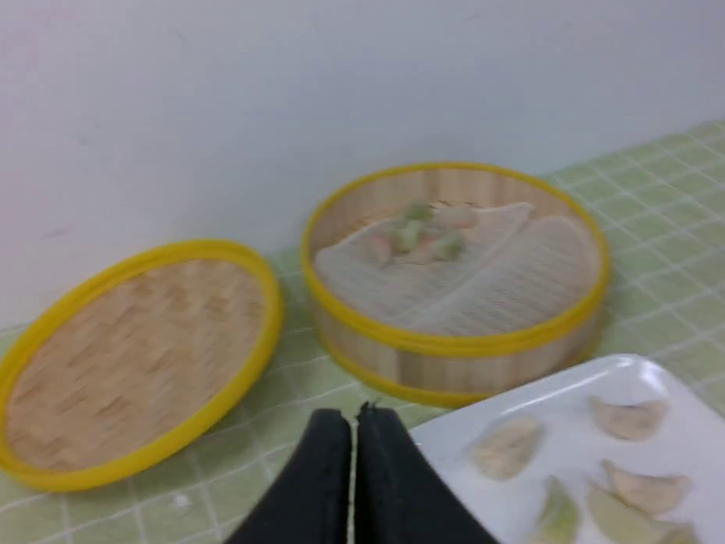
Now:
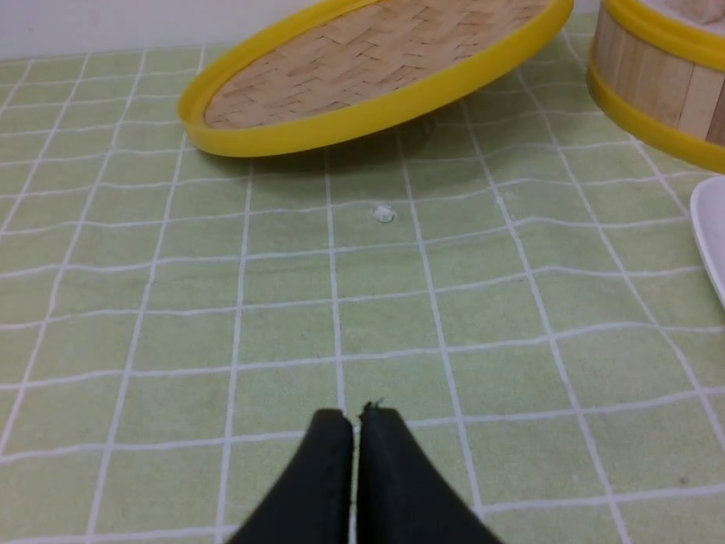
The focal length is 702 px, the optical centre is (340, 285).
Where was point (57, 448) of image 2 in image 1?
out of view
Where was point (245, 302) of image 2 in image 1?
out of view
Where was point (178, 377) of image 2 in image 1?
out of view
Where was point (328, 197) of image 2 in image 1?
[133, 497]
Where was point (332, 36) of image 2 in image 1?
[103, 316]
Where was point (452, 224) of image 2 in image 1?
[233, 499]
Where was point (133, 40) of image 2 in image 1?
out of view
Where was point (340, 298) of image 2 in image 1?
out of view
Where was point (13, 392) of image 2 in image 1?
out of view
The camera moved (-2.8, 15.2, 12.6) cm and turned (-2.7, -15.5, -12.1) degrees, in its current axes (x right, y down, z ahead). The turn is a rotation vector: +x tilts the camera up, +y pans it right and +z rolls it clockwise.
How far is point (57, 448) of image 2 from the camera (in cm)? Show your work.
Match in image 1: out of view, so can't triangulate
Depth by eye ≈ 27.4 cm
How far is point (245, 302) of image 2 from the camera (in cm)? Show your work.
Match in image 1: out of view, so can't triangulate
Depth by eye ≈ 33.2 cm
